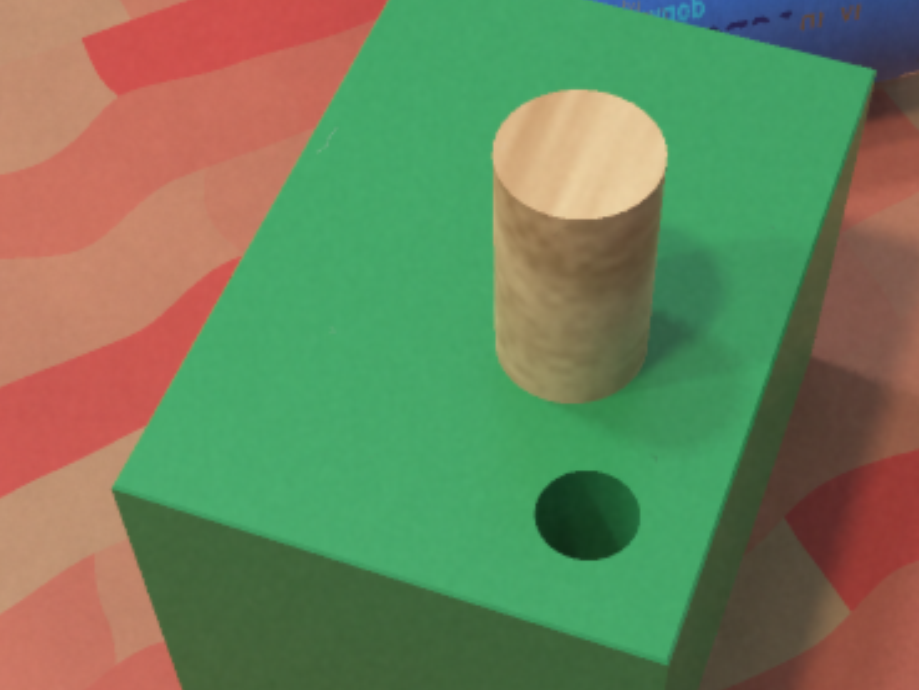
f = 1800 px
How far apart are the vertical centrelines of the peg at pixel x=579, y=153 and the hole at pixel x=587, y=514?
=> 0.030 m
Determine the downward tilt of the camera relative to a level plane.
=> 53 deg
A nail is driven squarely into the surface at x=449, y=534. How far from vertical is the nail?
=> 0 deg
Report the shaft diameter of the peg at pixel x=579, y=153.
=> 0.023 m
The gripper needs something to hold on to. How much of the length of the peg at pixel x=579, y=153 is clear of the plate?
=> 0.040 m
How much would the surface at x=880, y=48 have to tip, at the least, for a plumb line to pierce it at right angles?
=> 82 deg
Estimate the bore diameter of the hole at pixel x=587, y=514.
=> 0.015 m
